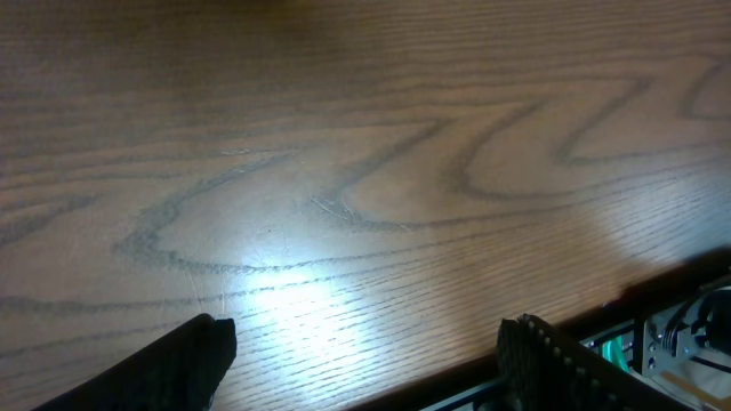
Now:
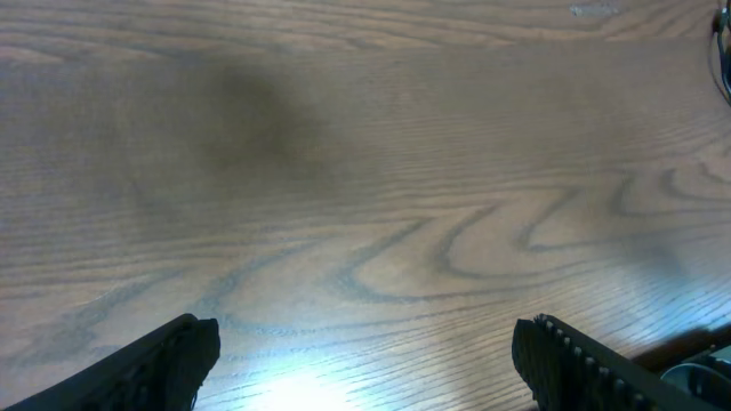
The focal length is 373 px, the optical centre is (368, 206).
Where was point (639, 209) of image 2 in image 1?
[713, 109]
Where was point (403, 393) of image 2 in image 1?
[397, 327]
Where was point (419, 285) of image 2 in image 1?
[427, 209]
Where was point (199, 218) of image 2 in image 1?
[109, 119]
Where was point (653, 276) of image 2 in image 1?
[699, 194]
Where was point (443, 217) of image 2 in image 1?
[469, 118]
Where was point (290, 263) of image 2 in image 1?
[255, 183]
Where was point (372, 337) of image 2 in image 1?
[364, 271]
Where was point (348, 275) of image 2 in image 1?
[336, 198]
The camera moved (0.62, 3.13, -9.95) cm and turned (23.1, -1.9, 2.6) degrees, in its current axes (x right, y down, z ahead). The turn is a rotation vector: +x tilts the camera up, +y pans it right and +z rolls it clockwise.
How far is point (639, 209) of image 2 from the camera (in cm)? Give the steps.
Match in image 1: (713, 109)
Lens distortion: small
With the camera's turn undone = (713, 109) rotated by (-23.1, 1.9, -2.6) degrees = (724, 245)
Disparity in x = 724 − 639 = 85 px
Pixels from centre = 724 − 368 = 356 px
Depth = (focal length × move right − pixels from centre × move ahead) ÷ disparity = (373 × 0.62 − 356 × (-9.95)) ÷ 85 = (231.26 − (-3542.2)) ÷ 85 = 3773.46 ÷ 85 = 44.4 cm
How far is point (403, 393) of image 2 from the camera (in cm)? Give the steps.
Match in image 1: (397, 327)
Lens distortion: small
With the camera's turn undone = (397, 327) rotated by (-23.1, 1.9, -2.6) degrees = (430, 530)
Disparity in y = 530 − 393 = 137 px
Pixels from centre = 530 − 206 = 324 px
Depth = (focal length × move down − pixels from centre × move ahead) ÷ disparity = (373 × 3.13 − 324 × (-9.95)) ÷ 137 = (1167.49 − (-3223.8)) ÷ 137 = 4391.29 ÷ 137 = 32.1 cm
